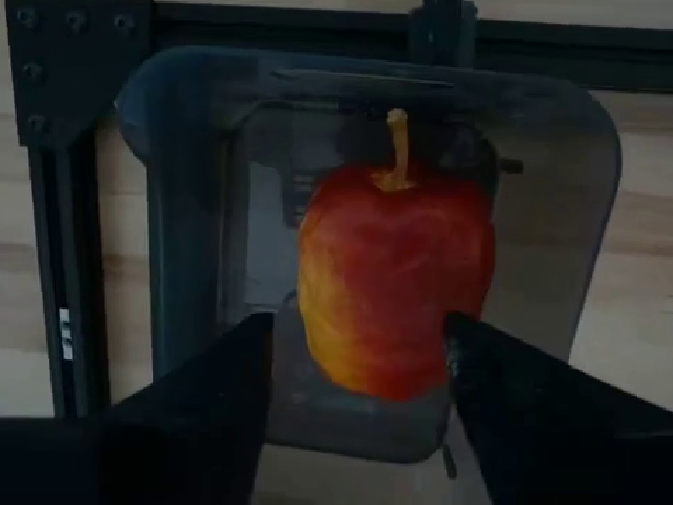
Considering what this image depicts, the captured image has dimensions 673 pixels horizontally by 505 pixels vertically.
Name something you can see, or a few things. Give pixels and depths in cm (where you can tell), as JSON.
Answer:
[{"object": "stem", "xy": [398, 140]}, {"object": "red apple", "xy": [394, 281], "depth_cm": 13.5}]

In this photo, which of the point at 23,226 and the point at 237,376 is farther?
the point at 23,226

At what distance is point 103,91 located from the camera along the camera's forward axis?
179 mm

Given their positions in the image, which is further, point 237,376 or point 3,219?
point 3,219

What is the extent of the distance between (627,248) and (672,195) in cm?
2.7

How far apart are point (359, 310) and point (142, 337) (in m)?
0.148

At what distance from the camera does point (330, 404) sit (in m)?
0.232

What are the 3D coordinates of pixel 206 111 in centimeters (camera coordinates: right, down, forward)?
(-5.0, -5.5, 17.5)

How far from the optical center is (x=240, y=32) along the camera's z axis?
17.6 centimetres

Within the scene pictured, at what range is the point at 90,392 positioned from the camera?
23.0 centimetres

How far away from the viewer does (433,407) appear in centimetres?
22.8

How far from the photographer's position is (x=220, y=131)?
0.189m

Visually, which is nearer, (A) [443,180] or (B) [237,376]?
(B) [237,376]

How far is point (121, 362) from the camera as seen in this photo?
24.0 cm

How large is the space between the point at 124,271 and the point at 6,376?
101mm

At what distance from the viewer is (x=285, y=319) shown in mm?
221

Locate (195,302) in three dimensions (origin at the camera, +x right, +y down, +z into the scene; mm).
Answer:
(-64, 23, 204)

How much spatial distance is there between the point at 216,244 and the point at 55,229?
75 millimetres
